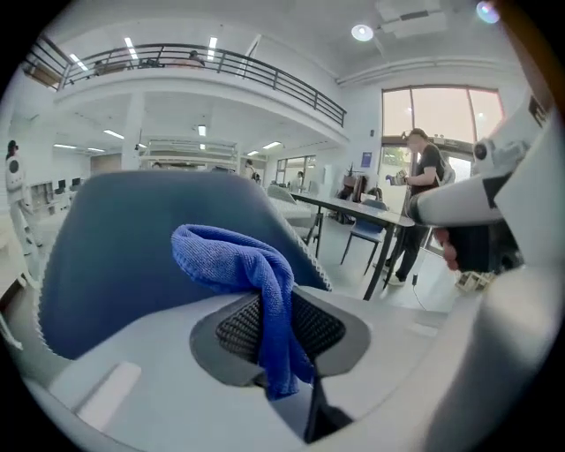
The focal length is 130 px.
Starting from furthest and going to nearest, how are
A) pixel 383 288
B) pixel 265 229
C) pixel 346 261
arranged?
pixel 346 261
pixel 383 288
pixel 265 229

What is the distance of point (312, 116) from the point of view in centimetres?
272.5

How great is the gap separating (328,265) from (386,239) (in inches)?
37.89

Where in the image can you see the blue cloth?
(234,260)

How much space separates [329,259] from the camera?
5.493ft

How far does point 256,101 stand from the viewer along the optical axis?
6.845ft

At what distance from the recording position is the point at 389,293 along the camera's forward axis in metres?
1.068

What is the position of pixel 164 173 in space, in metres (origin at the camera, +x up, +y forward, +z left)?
(0.065, 0.130, 0.143)

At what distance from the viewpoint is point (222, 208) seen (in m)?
0.160

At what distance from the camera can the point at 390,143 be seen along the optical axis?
2761 mm

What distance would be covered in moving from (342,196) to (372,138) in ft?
6.717

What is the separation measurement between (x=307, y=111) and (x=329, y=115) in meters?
1.312

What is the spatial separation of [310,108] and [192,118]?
3282mm

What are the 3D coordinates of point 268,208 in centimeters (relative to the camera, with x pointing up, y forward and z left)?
(2.5, 19.9, 1.6)

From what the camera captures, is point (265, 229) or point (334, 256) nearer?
point (265, 229)

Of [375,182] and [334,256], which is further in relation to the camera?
[375,182]

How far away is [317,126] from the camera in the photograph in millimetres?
2984

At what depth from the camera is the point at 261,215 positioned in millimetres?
188
